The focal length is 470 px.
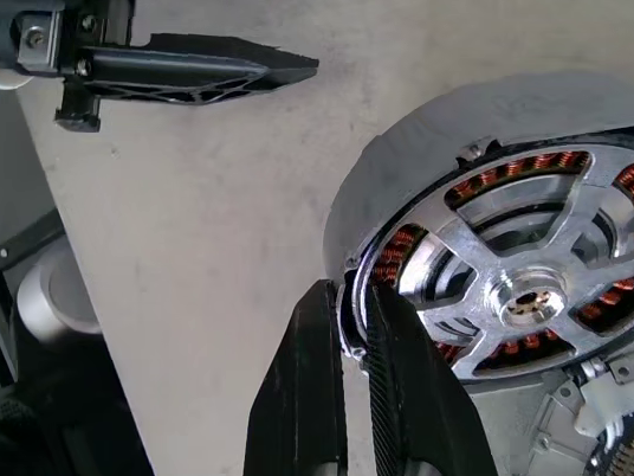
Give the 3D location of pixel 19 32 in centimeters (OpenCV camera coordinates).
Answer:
(-7.5, -5.2, 11.2)

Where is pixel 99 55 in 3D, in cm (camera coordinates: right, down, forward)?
(-5.9, -4.9, 12.2)

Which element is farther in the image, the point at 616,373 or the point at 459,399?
the point at 616,373

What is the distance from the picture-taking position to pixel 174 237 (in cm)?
21.8

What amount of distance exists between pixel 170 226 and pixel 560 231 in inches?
6.73

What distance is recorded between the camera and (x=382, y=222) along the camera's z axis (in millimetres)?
86

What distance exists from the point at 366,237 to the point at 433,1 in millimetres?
137

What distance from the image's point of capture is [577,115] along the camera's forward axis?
0.264 ft

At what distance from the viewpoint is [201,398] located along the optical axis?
220 mm

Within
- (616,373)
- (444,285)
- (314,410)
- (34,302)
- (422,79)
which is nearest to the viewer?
(314,410)

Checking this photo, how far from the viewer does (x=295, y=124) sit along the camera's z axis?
20.1cm

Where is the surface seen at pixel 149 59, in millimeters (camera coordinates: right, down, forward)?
(-46, -49, 125)

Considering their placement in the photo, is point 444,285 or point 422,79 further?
point 422,79

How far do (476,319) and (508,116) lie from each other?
0.04 metres

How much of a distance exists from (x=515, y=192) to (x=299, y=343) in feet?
0.17

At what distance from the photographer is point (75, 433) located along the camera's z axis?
32.5cm

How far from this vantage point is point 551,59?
6.82 inches

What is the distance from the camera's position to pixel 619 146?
0.274ft

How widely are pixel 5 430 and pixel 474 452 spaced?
1.140 ft

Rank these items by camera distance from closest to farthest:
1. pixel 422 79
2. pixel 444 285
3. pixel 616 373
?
pixel 444 285 < pixel 616 373 < pixel 422 79

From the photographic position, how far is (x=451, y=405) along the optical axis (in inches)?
2.71

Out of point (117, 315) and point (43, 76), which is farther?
point (117, 315)

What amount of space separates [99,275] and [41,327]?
0.16m
